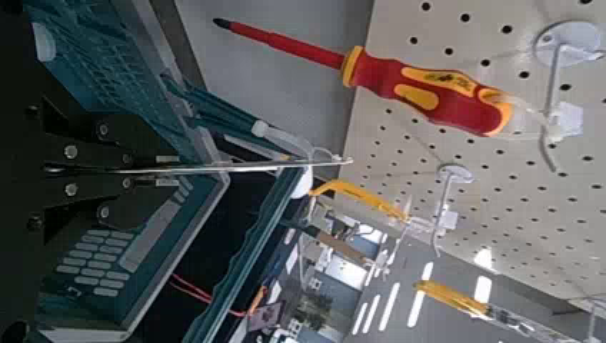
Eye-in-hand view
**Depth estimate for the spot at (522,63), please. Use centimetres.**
Approximately 22.8 centimetres

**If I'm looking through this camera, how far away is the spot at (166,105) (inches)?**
Approximately 10.5 inches

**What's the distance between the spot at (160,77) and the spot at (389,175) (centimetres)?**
Approximately 30.5 centimetres

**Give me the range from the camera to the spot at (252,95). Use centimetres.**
Approximately 47.2 centimetres

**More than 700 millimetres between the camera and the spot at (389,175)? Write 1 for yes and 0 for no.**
0

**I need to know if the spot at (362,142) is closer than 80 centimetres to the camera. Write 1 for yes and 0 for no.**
1

